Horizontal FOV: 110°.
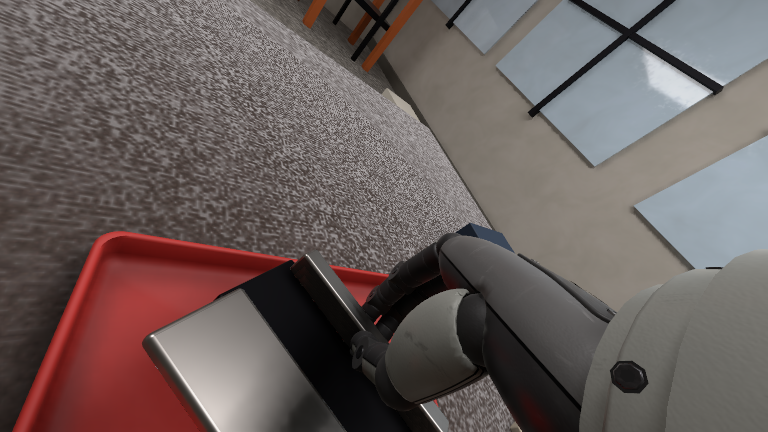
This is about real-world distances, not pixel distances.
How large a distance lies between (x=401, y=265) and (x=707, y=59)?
12.363ft

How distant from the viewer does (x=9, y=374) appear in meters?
0.107

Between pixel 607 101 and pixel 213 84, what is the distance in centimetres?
361.4

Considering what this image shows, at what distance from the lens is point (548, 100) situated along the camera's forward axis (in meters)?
3.095

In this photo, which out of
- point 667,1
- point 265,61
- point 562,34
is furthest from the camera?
point 562,34

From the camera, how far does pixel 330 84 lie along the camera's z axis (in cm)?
53.6

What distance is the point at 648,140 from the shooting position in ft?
8.266

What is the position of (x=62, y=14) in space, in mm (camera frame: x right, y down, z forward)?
(-258, -162, 218)

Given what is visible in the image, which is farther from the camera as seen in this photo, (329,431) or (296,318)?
(296,318)

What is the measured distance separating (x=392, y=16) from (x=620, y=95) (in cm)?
447.3

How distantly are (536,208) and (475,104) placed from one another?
1.719 metres

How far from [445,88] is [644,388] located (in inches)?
186.44

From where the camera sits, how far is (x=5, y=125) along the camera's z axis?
152 millimetres

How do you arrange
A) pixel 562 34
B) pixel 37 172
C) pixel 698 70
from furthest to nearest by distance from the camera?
pixel 562 34 → pixel 698 70 → pixel 37 172

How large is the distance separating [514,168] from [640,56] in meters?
1.482

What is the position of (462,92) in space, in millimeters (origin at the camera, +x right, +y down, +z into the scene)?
(1156, -1819, 3997)

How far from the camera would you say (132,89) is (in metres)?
0.222

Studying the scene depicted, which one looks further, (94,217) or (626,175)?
(626,175)

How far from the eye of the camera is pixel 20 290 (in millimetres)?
122

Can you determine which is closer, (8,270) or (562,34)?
(8,270)

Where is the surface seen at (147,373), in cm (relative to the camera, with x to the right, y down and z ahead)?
(-11.4, 7.6, 13.1)

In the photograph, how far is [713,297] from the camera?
3.2cm

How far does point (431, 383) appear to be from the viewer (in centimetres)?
7.6
